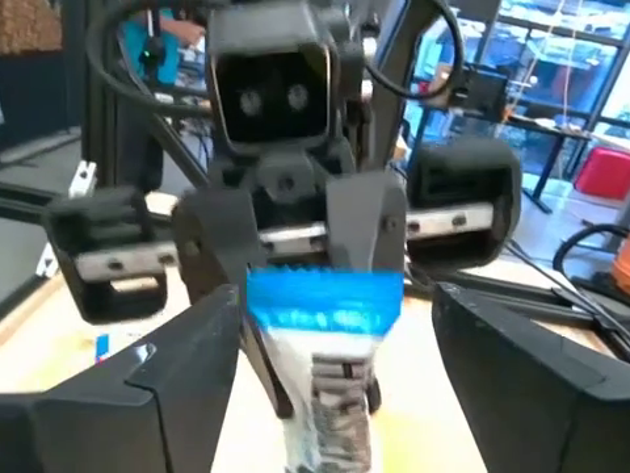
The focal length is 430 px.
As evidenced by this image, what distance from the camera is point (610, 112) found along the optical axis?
4240mm

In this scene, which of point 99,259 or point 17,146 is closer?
point 99,259

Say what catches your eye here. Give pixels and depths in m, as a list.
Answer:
- blue-and-white candy [323,315]: 0.089 m

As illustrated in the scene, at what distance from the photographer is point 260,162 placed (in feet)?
0.567

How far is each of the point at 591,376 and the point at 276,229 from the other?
0.405ft

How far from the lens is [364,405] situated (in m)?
0.097

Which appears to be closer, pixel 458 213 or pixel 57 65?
pixel 458 213

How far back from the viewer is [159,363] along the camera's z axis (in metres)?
0.064

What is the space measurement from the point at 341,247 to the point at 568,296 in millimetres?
645

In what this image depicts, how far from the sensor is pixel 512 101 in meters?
4.104

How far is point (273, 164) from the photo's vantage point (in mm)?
169

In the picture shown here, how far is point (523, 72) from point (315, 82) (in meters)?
4.720

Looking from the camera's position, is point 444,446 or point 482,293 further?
point 482,293

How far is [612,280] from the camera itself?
2.708 metres

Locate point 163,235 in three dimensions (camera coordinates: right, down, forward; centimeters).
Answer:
(-6.2, 0.0, 17.4)

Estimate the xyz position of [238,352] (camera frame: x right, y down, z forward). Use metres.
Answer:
(-0.018, 0.027, 0.098)

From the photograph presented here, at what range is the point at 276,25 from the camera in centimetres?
15.4

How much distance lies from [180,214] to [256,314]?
6.7 cm
